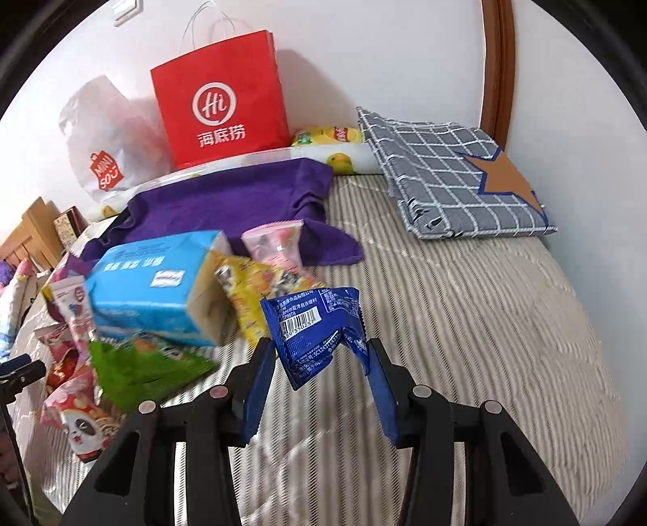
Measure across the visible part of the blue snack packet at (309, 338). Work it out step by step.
Actual span ~ 4.1 cm
Opposite edges: (275, 345), (363, 328)
Span in pixels = sqrt((363 - 275)**2 + (345 - 328)**2) = 90 px
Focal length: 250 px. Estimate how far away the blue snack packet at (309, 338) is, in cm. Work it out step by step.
Distance = focal length * actual span / span in pixels = 250 * 4.1 / 90 = 11.4 cm
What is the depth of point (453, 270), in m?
0.221
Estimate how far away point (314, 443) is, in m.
0.129
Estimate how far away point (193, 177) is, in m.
0.363
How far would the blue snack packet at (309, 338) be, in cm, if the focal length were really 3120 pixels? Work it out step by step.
Distance = focal length * actual span / span in pixels = 3120 * 4.1 / 90 = 142.1 cm
